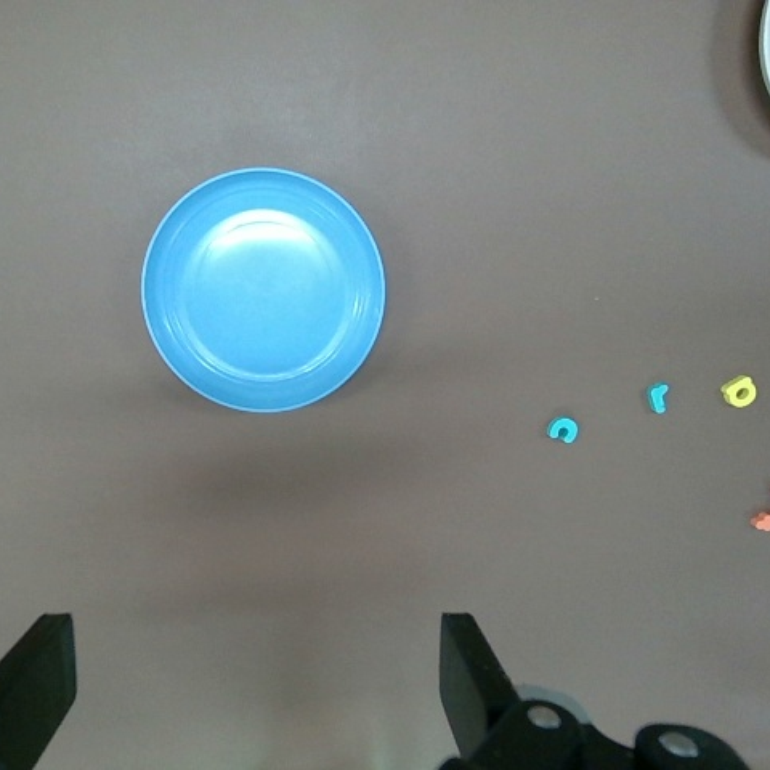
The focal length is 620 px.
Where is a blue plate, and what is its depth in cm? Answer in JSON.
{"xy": [263, 289], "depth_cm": 52.3}
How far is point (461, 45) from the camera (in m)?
0.485
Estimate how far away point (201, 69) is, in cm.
48.5
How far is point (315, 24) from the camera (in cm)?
47.9
